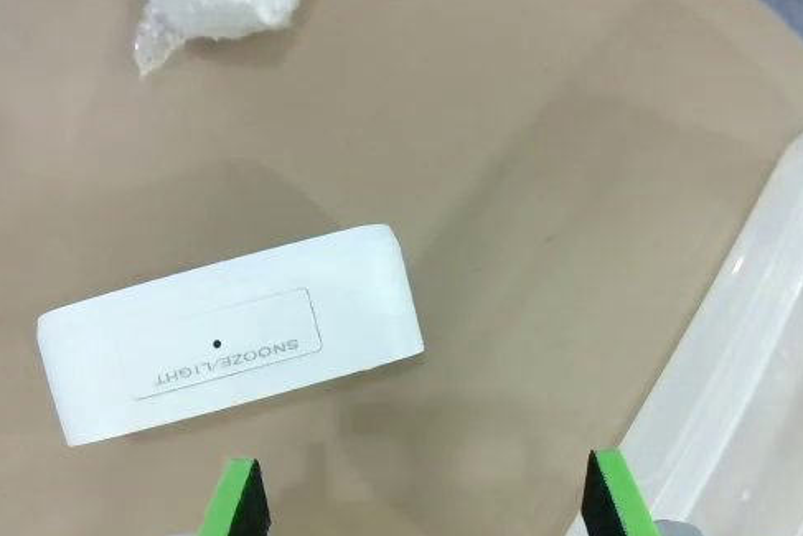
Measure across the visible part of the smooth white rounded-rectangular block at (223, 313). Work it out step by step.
Physical span ≈ 4.6 cm
Edges: (211, 266), (247, 401)
Span in the image = √((247 - 211)² + (401 - 266)²) = 140 px
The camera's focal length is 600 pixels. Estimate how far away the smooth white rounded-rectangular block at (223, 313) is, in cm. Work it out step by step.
Depth = focal length × physical span / span in the image = 600 × 4.6 / 140 = 19.7 cm
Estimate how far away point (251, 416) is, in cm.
25.3
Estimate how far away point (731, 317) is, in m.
0.23
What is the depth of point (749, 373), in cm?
18.5
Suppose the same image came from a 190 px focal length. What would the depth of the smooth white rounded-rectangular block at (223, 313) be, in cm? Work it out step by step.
Depth = focal length × physical span / span in the image = 190 × 4.6 / 140 = 6.2 cm
